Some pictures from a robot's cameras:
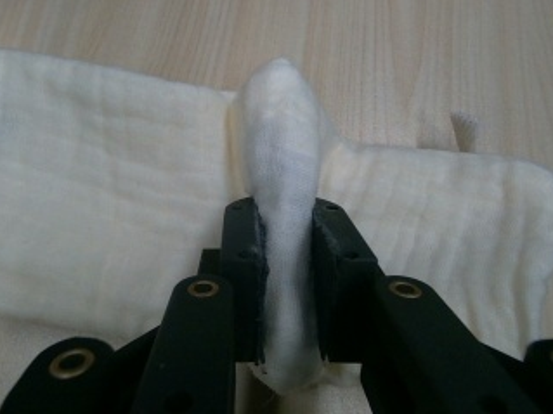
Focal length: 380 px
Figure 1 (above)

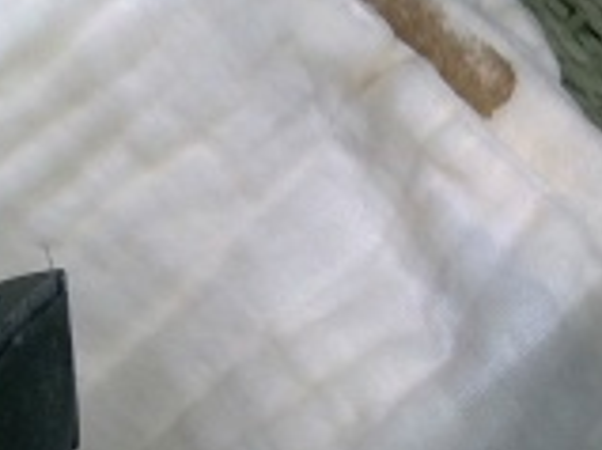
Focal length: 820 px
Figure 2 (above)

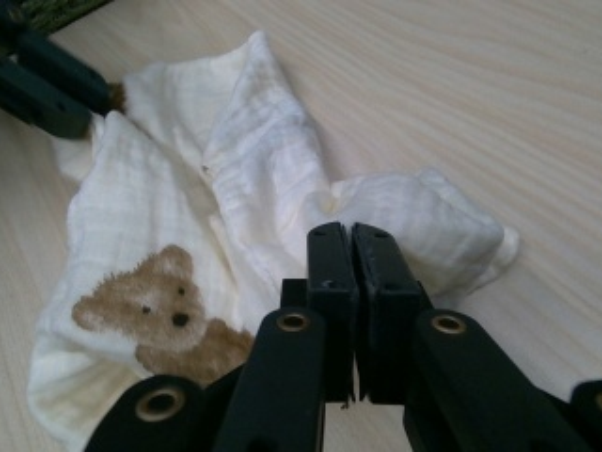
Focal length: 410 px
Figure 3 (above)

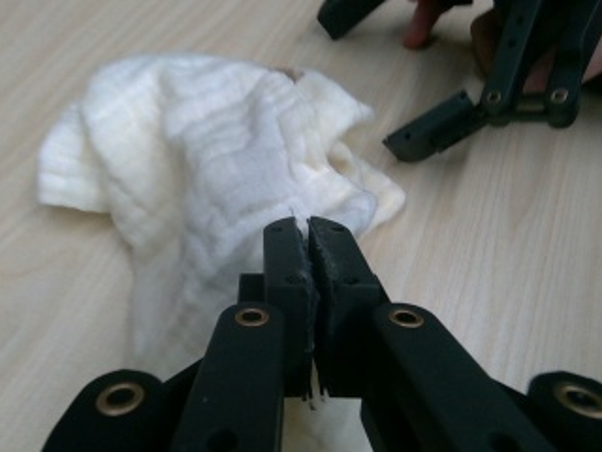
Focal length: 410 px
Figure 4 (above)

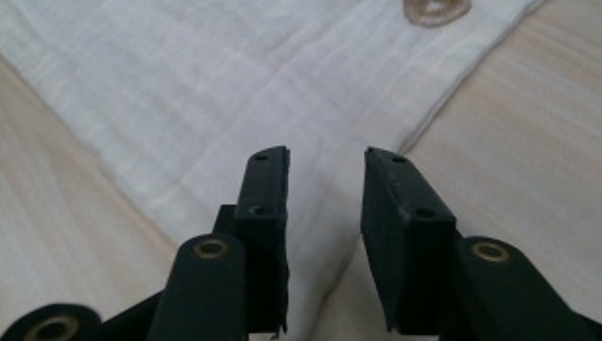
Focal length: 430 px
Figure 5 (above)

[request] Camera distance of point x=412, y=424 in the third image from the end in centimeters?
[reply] 6.8 cm
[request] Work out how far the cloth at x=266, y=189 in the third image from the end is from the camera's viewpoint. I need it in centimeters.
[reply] 16.5 cm
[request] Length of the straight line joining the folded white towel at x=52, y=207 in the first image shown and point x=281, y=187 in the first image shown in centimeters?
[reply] 7.2 cm
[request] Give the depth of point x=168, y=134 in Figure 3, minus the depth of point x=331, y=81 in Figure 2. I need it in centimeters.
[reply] 7.2 cm
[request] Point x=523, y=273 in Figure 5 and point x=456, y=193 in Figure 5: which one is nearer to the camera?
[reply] point x=523, y=273 in Figure 5
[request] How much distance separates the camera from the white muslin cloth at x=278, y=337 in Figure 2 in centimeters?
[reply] 13.7 cm
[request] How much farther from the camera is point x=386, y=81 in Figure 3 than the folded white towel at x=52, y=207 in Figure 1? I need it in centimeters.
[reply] 10.8 cm
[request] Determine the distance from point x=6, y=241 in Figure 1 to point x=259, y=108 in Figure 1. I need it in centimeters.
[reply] 8.5 cm
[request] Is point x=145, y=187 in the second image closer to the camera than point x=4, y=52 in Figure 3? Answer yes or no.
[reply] yes
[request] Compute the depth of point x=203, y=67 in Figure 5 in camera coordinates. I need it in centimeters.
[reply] 15.8 cm
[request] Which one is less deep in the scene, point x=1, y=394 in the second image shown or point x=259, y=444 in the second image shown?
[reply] point x=1, y=394 in the second image shown
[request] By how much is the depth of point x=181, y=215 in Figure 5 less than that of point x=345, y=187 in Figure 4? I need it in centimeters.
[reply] 2.3 cm
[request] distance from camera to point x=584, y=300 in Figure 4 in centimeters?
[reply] 19.1 cm
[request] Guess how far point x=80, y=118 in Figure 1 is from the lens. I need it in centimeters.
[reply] 12.3 cm
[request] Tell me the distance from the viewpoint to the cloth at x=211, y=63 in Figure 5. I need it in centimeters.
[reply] 15.9 cm
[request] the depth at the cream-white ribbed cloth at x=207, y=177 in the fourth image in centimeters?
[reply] 13.5 cm
